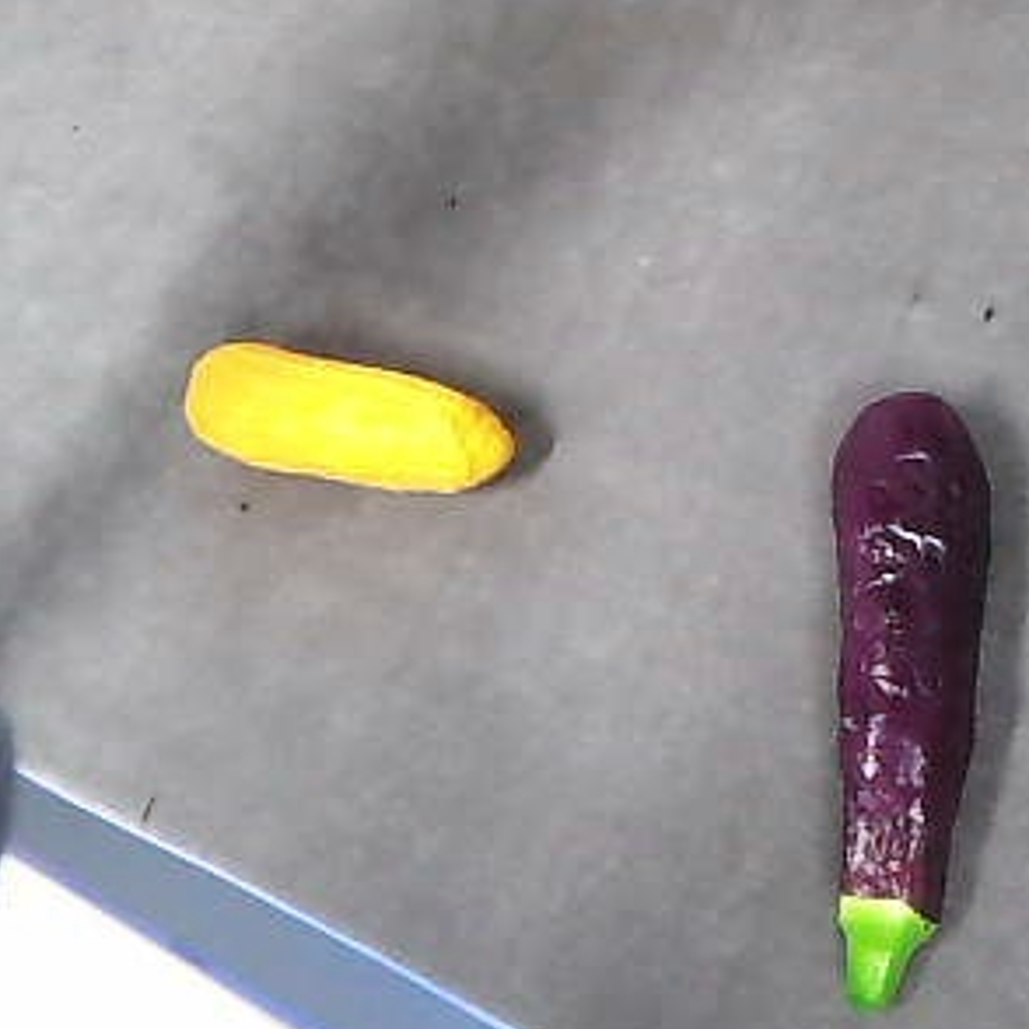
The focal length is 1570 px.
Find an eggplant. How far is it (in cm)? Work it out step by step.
Position in the image: (911, 502)
Endpoints: (911, 393), (911, 957)
Span in the image = 957 - 393 = 564 px
Actual span ≈ 15.5 cm
Depth = focal length * actual span / span in the image = 1570 * 15.5 / 564 = 43.1 cm
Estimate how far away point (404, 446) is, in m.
0.523
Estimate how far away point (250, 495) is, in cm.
58.9
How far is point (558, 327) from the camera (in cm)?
56.0
